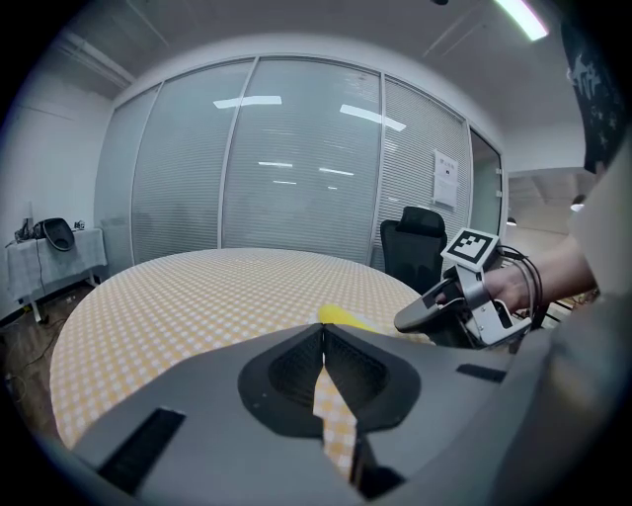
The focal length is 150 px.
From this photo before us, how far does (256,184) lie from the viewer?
0.91 meters

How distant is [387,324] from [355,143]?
1132mm

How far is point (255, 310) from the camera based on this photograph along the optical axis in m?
0.27

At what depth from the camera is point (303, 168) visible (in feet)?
3.01

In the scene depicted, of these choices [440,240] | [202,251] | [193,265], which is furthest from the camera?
[440,240]

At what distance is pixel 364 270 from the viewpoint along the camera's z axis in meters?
0.64

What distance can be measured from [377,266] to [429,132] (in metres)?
1.29

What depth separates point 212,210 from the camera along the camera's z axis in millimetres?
906

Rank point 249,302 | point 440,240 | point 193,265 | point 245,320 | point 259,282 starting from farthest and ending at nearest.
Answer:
point 440,240, point 193,265, point 259,282, point 249,302, point 245,320

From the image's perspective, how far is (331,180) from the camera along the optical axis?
0.95 meters

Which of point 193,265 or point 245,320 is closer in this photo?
point 245,320

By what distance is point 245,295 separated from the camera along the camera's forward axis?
0.32m

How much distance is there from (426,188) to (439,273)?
2.266ft

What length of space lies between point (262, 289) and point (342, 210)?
80.5 centimetres

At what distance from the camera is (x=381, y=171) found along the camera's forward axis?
0.95m

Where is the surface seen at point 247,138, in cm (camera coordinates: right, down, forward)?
(-48.3, -79.6, 83.2)

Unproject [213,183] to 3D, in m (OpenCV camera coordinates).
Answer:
(-0.722, -0.490, 0.868)

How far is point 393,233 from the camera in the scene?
87.7 centimetres

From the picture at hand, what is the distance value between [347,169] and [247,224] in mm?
786

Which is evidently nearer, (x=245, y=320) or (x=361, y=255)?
(x=245, y=320)

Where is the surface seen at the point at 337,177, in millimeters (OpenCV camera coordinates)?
(139, -517, 948)

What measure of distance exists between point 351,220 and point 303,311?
2.778ft
